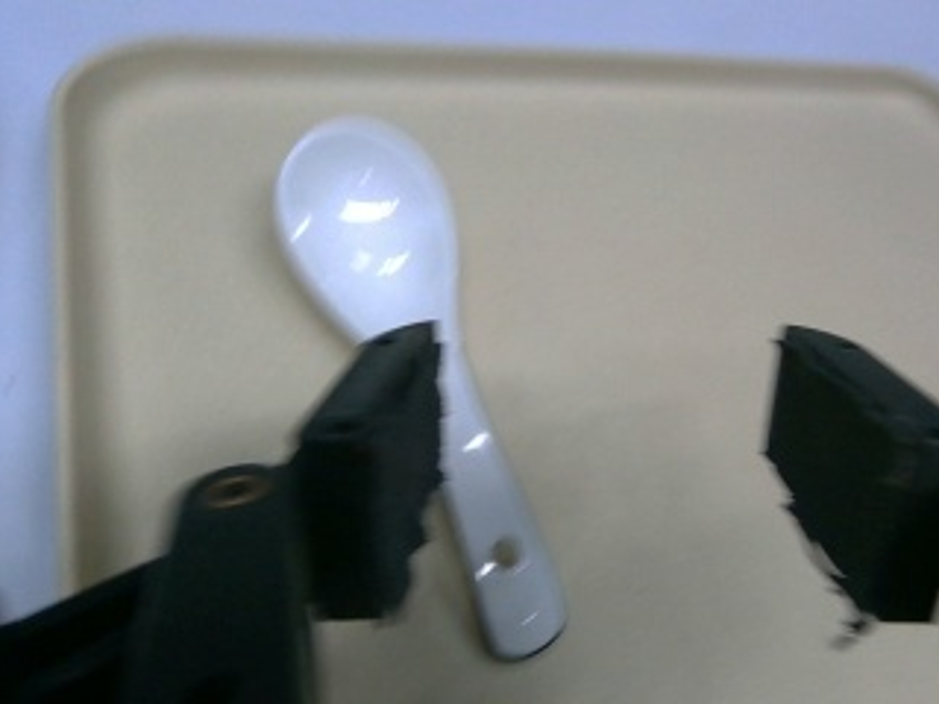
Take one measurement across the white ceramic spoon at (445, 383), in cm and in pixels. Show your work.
Actual size ≈ 13.5 cm
Endpoints: (317, 126), (563, 617)
Apparent size = √((563 - 317)² + (617 - 126)²) = 549 px
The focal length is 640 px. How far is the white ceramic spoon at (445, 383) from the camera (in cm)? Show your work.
Depth = focal length · actual size / apparent size = 640 · 13.5 / 549 = 15.7 cm
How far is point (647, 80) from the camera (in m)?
0.261
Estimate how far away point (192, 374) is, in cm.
14.5
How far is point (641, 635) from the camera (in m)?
0.142
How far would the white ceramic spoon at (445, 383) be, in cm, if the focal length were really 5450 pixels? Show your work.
Depth = focal length · actual size / apparent size = 5450 · 13.5 / 549 = 134.0 cm
